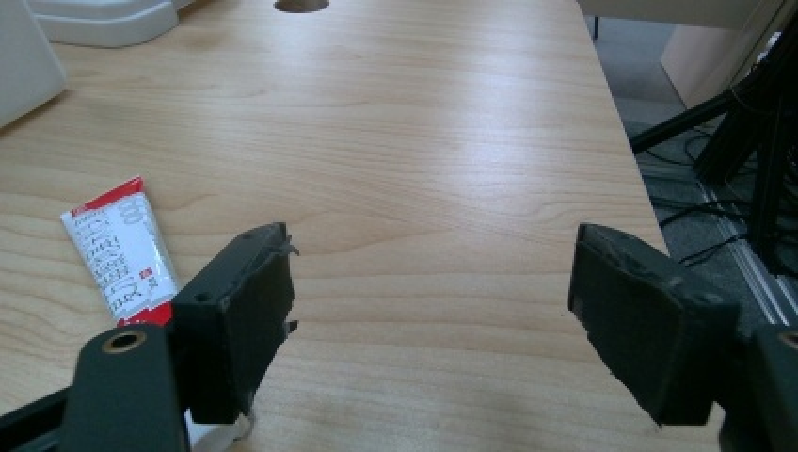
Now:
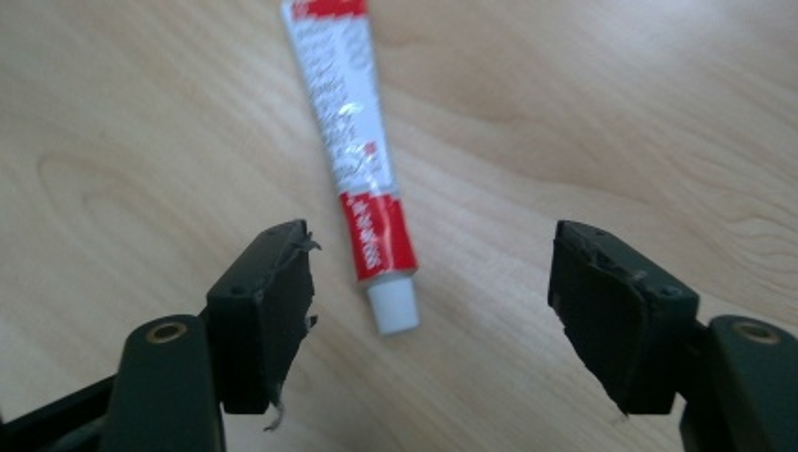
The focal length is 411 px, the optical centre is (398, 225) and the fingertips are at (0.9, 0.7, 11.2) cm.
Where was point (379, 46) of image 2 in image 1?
[162, 211]
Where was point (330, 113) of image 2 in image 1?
[103, 264]
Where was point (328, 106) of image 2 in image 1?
[101, 259]
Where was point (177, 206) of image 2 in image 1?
out of view
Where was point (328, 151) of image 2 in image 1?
[103, 294]
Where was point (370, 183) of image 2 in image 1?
[148, 299]
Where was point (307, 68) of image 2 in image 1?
[81, 243]
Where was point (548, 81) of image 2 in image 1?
[327, 184]
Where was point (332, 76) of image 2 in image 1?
[105, 237]
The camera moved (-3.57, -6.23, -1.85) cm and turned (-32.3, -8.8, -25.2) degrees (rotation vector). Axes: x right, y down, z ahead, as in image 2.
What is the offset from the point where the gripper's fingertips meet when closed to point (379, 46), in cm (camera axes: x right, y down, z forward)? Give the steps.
Same point in image 1: (162, 211)
Lens distortion: small
With the camera's turn undone = (162, 211) rotated by (32.3, 8.8, 25.2) degrees = (277, -152)
Parallax in y = -152 - 46 = -198 px
Pixels from centre = -152 - 225 = -377 px
Depth = (focal length * move down - pixels from centre * move ahead) / parallax = (411 * (-6.23) - (-377) * (-1.85)) / (-198) = (-2560.53 - 697.45) / (-198) = -3257.98 / (-198) = 16.5 cm
Right of the camera = (x - centre x) * depth / focal length = (379 - 398) * 16.5 / 411 = -0.8 cm
Down from the camera = (y - centre y) * depth / focal length = (46 - 225) * 16.5 / 411 = -7.2 cm
From the fingertips = (right, down, depth) - fingertips = (-0.8, -7.2, 16.5) - (0.9, 0.7, 11.2) = (-1.7, -7.9, 5.3) cm
Between the fingers? no
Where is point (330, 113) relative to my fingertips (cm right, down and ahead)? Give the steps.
Same point in image 1: (103, 264)
Lens distortion: small
With the camera's turn undone = (103, 264) rotated by (32.3, 8.8, 25.2) degrees = (208, -106)
Parallax in y = -106 - 113 = -219 px
Pixels from centre = -106 - 225 = -331 px
Depth = (focal length * move down - pixels from centre * move ahead) / parallax = (411 * (-6.23) - (-331) * (-1.85)) / (-219) = (-2560.53 - 612.35) / (-219) = -3172.88 / (-219) = 14.5 cm
Right of the camera = (x - centre x) * depth / focal length = (330 - 398) * 14.5 / 411 = -2.4 cm
Down from the camera = (y - centre y) * depth / focal length = (113 - 225) * 14.5 / 411 = -4.0 cm
From the fingertips = (right, down, depth) - fingertips = (-2.4, -4.0, 14.5) - (0.9, 0.7, 11.2) = (-3.3, -4.7, 3.3) cm
Between the fingers? no
